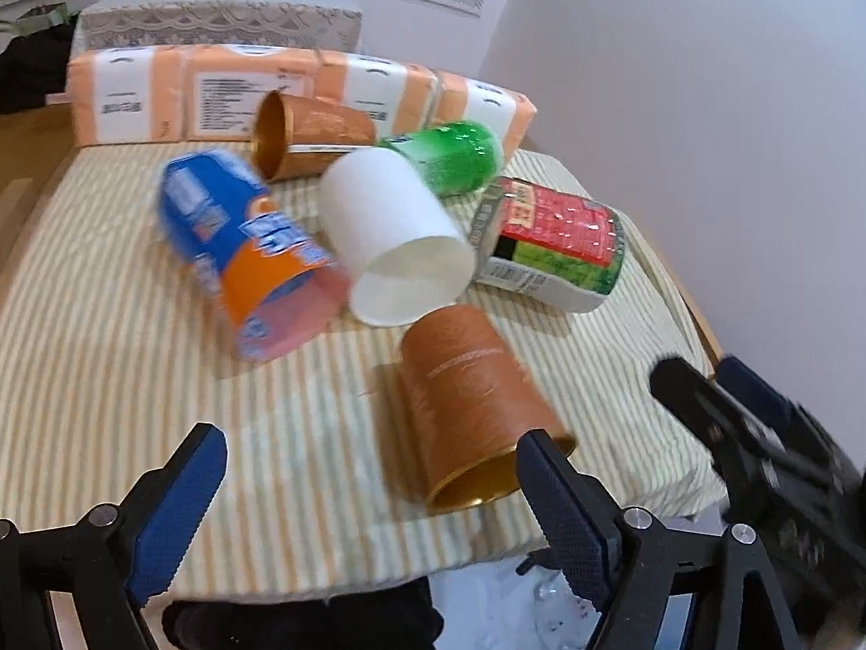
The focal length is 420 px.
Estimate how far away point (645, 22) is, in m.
0.768
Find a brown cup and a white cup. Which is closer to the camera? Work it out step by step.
Brown cup: pixel (473, 399), depth ≈ 16.7 cm
White cup: pixel (409, 262), depth ≈ 21.4 cm
Compare the depths: 16.7 < 21.4
Answer: brown cup
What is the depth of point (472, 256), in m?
0.226
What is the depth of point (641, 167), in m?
0.910
